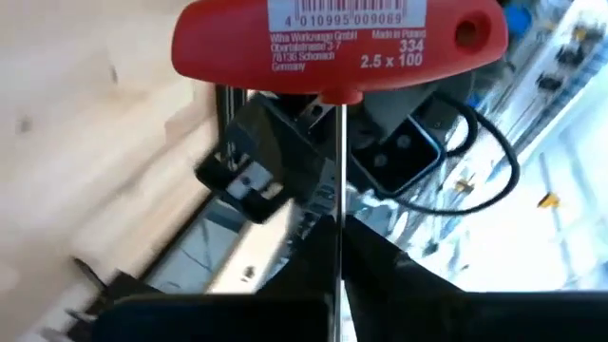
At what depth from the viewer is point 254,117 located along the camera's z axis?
0.521 ft

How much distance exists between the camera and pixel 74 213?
1.095 feet

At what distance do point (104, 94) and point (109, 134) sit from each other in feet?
0.155

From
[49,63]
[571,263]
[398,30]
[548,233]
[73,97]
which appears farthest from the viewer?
[548,233]

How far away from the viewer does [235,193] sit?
0.641 ft

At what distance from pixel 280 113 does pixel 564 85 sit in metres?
4.308

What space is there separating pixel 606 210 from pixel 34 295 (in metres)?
4.019

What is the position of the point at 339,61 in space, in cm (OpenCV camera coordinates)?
(0.9, -2.8, 7.8)

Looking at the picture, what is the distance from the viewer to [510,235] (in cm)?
340.6

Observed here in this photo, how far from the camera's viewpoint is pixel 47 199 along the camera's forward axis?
0.297 m

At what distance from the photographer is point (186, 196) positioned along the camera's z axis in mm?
555

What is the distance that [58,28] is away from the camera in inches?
9.77

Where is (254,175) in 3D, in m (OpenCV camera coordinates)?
(-0.032, 0.001, 0.193)

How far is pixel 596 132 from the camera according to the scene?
322.3 cm

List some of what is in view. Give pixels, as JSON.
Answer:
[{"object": "thin metal shaft", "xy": [339, 191]}]

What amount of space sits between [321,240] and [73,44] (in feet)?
1.002

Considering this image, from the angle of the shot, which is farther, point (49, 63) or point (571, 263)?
point (571, 263)

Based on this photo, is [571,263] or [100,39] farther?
[571,263]
